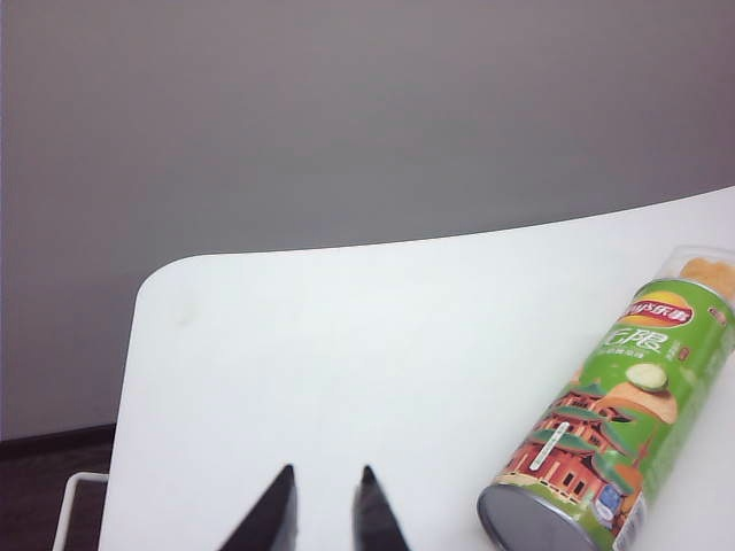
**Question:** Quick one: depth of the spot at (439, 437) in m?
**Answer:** 0.33 meters

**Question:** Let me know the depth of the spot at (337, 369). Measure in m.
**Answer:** 0.37 meters

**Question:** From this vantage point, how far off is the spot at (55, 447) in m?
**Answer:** 1.09 meters

